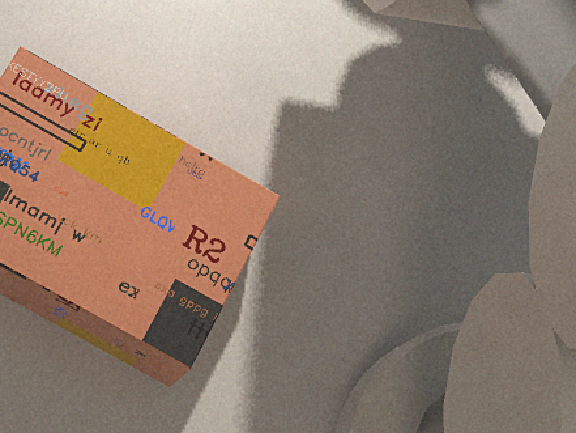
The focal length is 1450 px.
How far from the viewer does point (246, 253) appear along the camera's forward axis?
67.4 centimetres

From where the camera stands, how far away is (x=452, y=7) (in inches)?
24.90

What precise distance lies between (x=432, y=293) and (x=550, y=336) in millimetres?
235

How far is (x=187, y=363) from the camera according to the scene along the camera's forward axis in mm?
651

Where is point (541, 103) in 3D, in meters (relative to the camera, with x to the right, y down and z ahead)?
(0.099, -0.044, 0.566)

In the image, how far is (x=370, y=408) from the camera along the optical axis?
0.682 meters

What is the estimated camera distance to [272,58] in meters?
0.758

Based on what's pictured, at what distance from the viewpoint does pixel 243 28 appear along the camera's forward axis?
0.759m

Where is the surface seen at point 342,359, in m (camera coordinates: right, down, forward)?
(0.027, 0.071, 0.723)

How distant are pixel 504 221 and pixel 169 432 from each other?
21.6 centimetres

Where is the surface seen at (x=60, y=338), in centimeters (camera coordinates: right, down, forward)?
(-10.7, 5.7, 68.6)

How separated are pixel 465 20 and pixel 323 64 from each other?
13.2 cm

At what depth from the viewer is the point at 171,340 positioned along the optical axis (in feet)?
2.139

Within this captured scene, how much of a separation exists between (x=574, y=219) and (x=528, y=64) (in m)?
0.089

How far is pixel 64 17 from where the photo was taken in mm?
732

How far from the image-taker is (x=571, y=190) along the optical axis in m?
0.509
